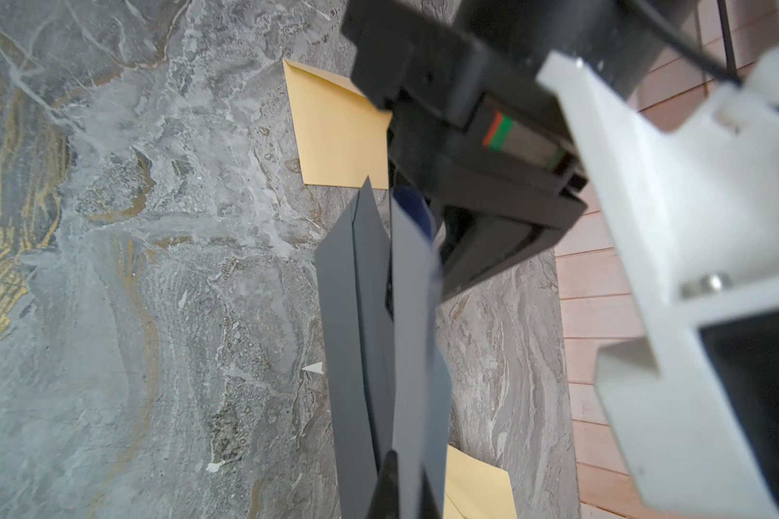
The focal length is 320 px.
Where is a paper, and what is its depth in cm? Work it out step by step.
Pixel: (341, 127)
Edges: (333, 185), (337, 75)
Span in pixels = sqrt((337 - 333)^2 + (185 - 75)^2) = 110 px
Physical span: about 10.9 cm
Distance from the camera = focal length * physical span / span in pixels = 320 * 10.9 / 110 = 31.7 cm
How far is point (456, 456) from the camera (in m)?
0.364
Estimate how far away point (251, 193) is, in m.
0.265
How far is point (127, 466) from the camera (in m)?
0.200
